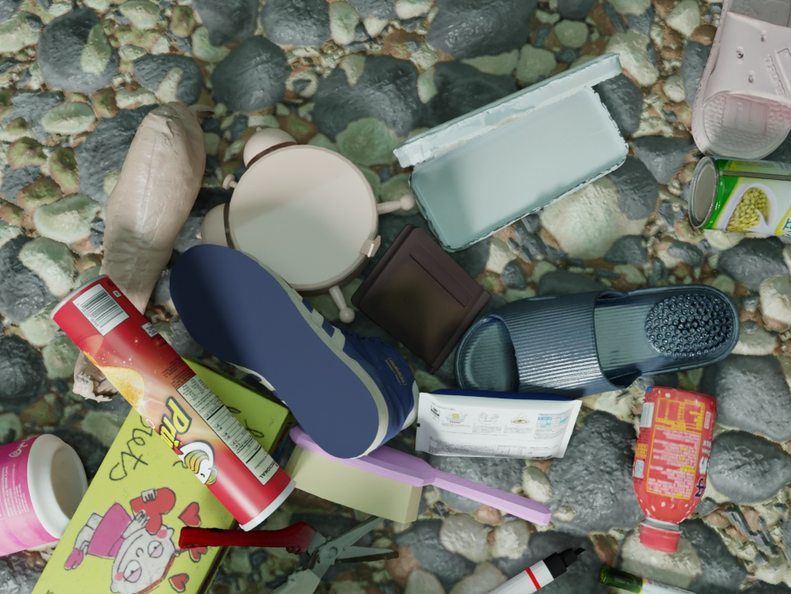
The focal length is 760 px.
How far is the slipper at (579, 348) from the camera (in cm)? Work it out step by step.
Edges: (456, 357), (739, 330)
Actual size across the view ~ 24.9 cm
Size in pixels = sqrt((739 - 456)**2 + (357 - 330)**2) = 284 px
Distance from the camera = focal length * actual size / size in pixels = 760 * 24.9 / 284 = 66.6 cm
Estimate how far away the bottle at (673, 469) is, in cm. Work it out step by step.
Edges: (681, 390), (658, 551)
Actual size across the view ~ 14.2 cm
Size in pixels = sqrt((681 - 658)**2 + (551 - 390)**2) = 163 px
Distance from the camera = focal length * actual size / size in pixels = 760 * 14.2 / 163 = 66.2 cm
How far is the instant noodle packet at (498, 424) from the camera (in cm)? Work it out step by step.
Edges: (417, 420), (574, 428)
Actual size across the view ~ 13.6 cm
Size in pixels = sqrt((574 - 417)**2 + (428 - 420)**2) = 157 px
Distance from the camera = focal length * actual size / size in pixels = 760 * 13.6 / 157 = 65.8 cm
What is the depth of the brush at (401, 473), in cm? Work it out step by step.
Edges: (289, 436), (549, 523)
Actual size across the view ~ 23.1 cm
Size in pixels = sqrt((549 - 289)**2 + (523 - 436)**2) = 274 px
Distance from the camera = focal length * actual size / size in pixels = 760 * 23.1 / 274 = 64.1 cm
